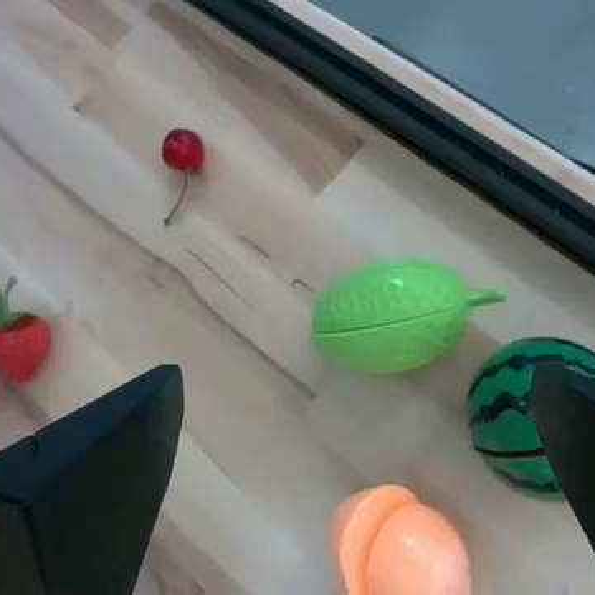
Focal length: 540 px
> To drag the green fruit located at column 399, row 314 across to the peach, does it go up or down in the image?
down
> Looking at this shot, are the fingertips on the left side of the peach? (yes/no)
yes
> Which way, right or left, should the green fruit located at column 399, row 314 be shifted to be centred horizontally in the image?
left
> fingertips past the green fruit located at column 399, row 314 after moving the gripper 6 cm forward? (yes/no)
no
